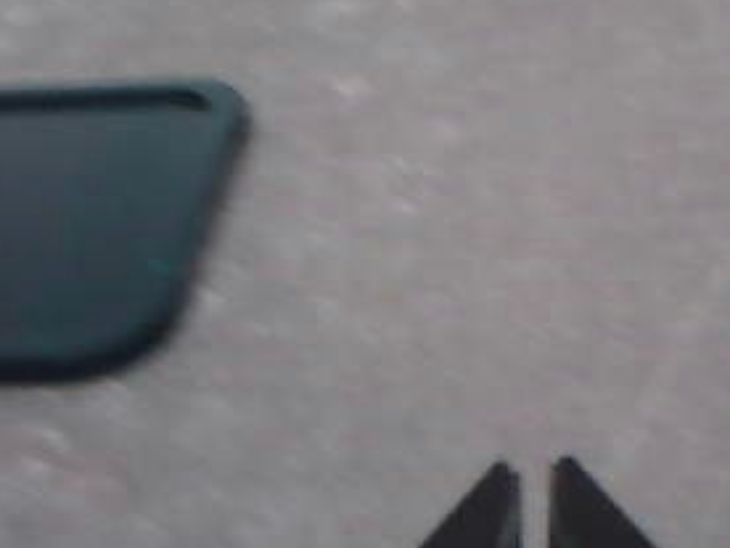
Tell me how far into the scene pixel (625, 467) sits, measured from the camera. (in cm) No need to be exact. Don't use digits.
twenty-nine centimetres
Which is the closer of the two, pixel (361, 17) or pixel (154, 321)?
pixel (154, 321)
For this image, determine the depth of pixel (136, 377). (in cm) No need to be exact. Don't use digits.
thirty-four centimetres
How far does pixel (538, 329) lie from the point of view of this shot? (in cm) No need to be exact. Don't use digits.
thirty-three centimetres
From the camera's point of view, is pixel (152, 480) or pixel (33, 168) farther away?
pixel (33, 168)
